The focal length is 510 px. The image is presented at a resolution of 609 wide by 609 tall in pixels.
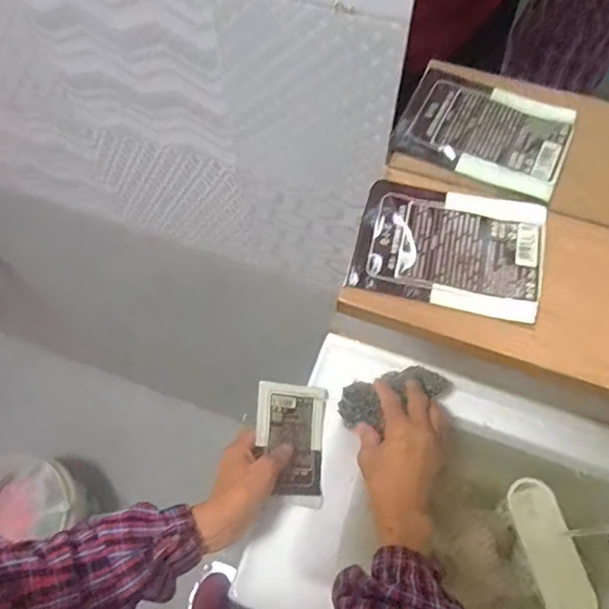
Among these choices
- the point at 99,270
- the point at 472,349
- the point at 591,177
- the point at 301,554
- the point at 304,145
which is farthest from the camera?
the point at 99,270

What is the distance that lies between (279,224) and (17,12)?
0.814 ft

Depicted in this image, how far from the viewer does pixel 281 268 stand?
523 millimetres

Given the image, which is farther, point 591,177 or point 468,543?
point 468,543

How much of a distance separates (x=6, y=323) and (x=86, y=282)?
0.830ft

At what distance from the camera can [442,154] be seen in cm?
33.5

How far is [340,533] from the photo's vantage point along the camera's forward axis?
1.818 ft

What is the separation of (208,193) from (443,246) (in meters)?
0.242

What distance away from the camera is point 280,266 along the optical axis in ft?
1.708

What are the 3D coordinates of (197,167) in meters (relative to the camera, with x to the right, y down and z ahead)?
(-0.092, -0.118, 0.439)

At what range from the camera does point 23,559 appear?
369 millimetres

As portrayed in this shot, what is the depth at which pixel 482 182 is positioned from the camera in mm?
325

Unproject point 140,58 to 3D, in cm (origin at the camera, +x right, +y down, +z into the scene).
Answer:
(-11.4, -17.1, 35.6)

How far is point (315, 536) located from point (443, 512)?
147mm

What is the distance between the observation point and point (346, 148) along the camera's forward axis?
36.2 cm

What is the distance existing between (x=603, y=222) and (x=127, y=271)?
1.320m

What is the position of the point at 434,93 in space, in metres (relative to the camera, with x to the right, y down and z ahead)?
(0.090, -0.146, 0.354)

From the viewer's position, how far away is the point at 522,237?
302 millimetres

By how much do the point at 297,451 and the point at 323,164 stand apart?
1.051 ft

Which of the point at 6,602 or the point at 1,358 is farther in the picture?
the point at 1,358

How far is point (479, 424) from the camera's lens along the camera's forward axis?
0.585m

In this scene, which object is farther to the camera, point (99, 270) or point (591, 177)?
point (99, 270)

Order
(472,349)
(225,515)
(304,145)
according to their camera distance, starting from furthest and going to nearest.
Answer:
1. (225,515)
2. (304,145)
3. (472,349)
